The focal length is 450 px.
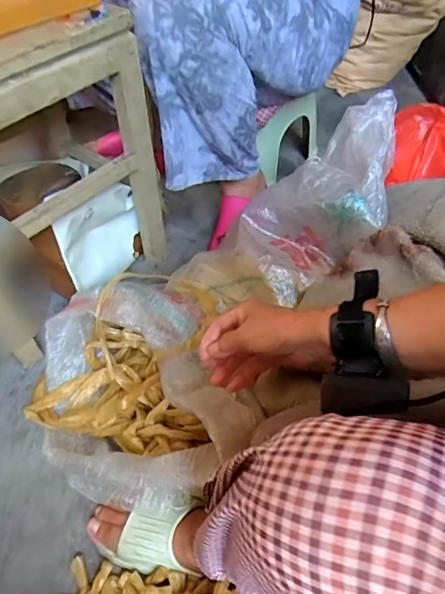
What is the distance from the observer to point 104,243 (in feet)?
2.643

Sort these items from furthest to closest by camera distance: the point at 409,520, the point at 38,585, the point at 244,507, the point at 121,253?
the point at 121,253, the point at 38,585, the point at 244,507, the point at 409,520

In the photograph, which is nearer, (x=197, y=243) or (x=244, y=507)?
(x=244, y=507)

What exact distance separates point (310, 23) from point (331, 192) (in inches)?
10.86

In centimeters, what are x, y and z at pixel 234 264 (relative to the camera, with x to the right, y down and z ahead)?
(1.8, -5.0, 69.4)

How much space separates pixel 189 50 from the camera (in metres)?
0.586

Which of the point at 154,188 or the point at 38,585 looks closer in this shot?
the point at 38,585

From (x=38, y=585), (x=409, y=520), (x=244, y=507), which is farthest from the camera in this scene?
(x=38, y=585)

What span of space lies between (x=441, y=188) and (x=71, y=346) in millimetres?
637

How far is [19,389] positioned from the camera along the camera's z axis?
2.376 feet

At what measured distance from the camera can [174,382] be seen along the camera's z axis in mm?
589

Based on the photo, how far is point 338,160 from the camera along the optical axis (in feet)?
2.262

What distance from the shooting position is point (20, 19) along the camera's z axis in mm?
559

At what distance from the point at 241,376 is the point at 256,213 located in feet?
1.010

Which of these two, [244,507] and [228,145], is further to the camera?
[228,145]

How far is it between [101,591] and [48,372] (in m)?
0.326

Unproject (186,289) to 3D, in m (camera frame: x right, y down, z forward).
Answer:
(-0.057, -0.013, 0.711)

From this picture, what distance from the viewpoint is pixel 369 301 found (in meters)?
0.377

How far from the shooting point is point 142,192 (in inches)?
29.93

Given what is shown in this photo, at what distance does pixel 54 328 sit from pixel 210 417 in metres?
0.348

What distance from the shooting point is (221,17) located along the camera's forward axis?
0.588 m

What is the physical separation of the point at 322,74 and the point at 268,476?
77.1 cm

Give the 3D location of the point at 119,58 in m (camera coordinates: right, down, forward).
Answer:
(-0.138, -0.317, 0.595)
